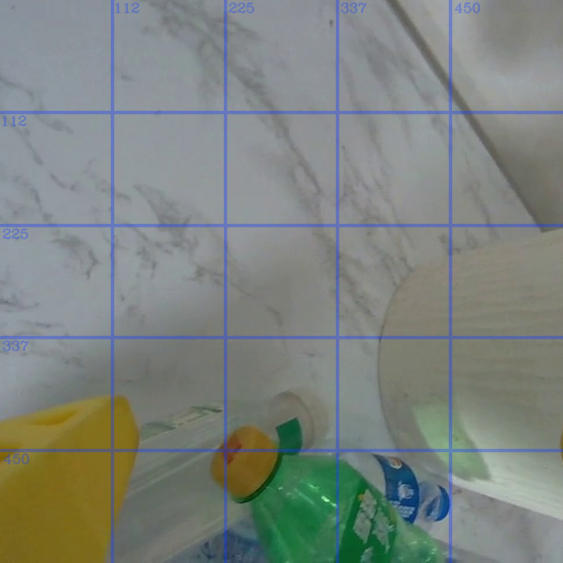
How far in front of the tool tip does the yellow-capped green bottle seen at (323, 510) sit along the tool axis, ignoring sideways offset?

6.7cm

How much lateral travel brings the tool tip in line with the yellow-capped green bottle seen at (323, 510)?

Left by 1.2cm

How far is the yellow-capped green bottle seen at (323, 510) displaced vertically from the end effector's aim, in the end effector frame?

Down by 13.1cm

